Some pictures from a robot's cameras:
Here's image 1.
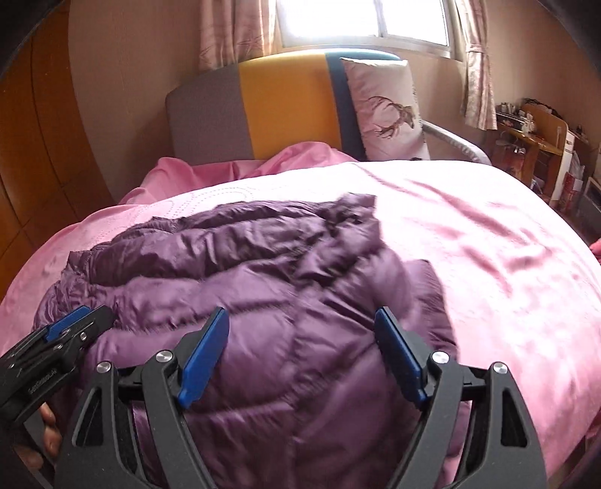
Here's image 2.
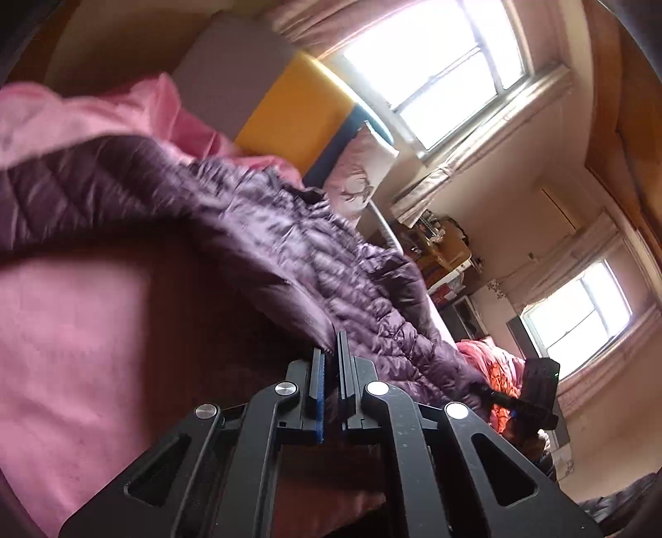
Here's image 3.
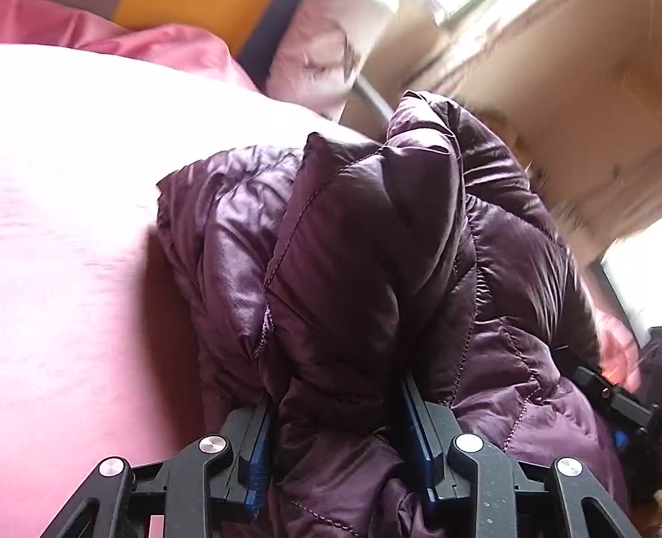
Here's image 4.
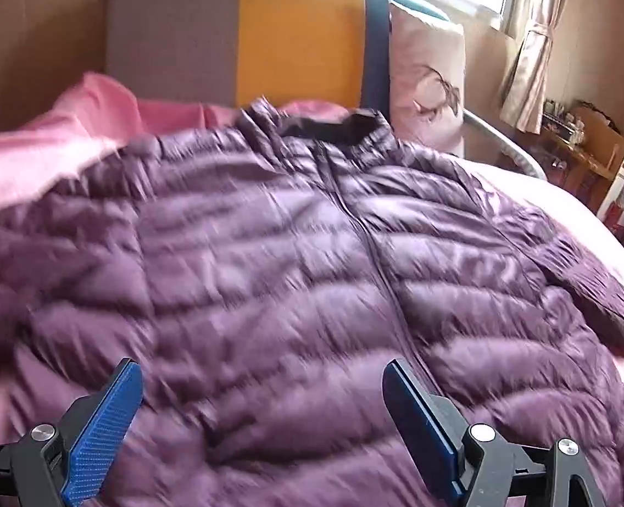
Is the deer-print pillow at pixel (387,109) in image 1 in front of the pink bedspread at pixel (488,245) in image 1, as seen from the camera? no
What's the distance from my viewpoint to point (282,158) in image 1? approx. 85 centimetres
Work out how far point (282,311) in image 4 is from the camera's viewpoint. approx. 18 centimetres
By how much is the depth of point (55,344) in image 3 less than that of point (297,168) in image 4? 21 centimetres
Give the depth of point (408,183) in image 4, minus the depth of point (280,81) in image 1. -45 centimetres
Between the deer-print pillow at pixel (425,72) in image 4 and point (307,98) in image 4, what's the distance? approx. 38 centimetres
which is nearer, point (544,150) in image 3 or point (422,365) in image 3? point (422,365) in image 3
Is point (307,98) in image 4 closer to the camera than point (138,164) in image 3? no
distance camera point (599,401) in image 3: approx. 13 centimetres
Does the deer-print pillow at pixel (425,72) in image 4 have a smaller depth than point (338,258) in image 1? no
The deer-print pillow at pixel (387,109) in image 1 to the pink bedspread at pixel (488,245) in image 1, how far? approx. 75 centimetres
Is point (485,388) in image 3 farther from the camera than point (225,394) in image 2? no
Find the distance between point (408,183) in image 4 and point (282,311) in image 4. approx. 21 centimetres
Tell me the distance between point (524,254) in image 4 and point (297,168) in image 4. approx. 24 centimetres
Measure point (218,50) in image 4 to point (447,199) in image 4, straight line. approx. 81 centimetres
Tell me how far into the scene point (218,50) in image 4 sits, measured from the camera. approx. 80 centimetres
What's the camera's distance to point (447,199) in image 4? approx. 32 centimetres
